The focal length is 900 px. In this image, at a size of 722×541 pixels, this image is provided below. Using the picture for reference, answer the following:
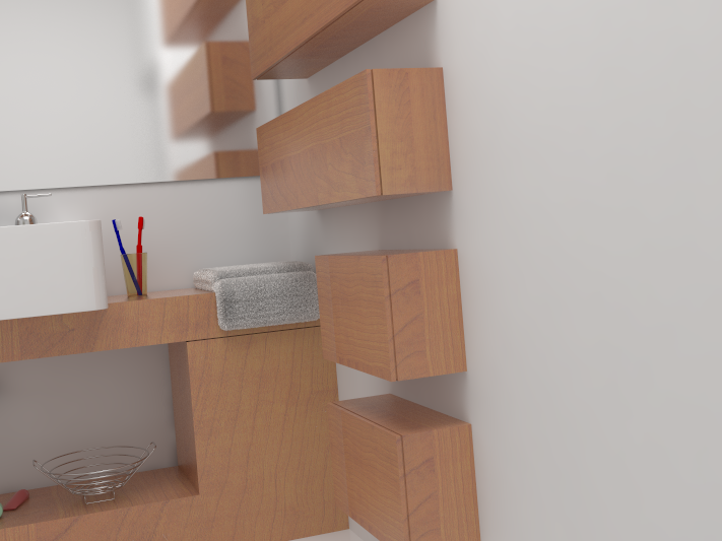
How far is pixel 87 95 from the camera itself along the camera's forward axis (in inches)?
104

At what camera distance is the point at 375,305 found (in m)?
1.79

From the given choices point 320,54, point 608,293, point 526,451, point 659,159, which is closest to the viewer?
point 659,159

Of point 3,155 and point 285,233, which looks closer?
point 3,155

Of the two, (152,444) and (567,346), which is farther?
(152,444)

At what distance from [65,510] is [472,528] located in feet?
3.80

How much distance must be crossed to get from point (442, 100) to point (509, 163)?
0.27 m

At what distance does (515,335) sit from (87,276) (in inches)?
42.1

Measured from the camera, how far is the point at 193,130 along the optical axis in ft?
9.06

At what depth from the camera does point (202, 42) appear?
2.77m

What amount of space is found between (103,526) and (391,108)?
4.48 feet

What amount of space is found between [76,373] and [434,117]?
57.5 inches

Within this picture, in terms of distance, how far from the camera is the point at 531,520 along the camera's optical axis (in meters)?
1.63

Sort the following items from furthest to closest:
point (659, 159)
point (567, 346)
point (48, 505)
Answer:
1. point (48, 505)
2. point (567, 346)
3. point (659, 159)

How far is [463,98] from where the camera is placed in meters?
1.71

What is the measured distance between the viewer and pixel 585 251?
4.58 ft

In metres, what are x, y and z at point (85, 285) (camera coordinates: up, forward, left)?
(-0.04, 2.14, 0.66)

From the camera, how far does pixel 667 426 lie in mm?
1262

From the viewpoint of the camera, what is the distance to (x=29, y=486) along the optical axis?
262cm

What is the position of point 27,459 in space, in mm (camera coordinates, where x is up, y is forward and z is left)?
(-552, 2615, 973)

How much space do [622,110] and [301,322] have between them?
1394 millimetres

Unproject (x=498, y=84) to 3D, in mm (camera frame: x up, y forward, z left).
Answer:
(328, 1590, -242)

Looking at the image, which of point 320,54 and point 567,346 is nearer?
point 567,346
